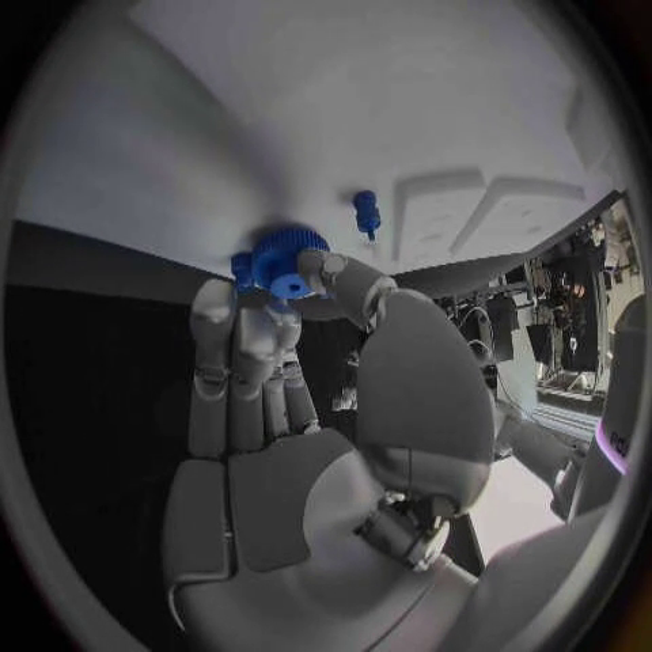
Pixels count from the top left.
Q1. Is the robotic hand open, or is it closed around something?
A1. Closed around an object

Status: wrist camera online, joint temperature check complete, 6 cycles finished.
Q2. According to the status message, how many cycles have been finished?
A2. The status message reports that 6 cycles have been finished.

Q3. Looking at this photo, what's the depth of the point at (361, 218) in cm?
A3. Its depth is about 9.2cm.

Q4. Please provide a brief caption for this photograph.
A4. Robotic hand at work beside a table

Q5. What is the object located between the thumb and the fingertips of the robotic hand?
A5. It is a round blue gear with teeth around its edge.

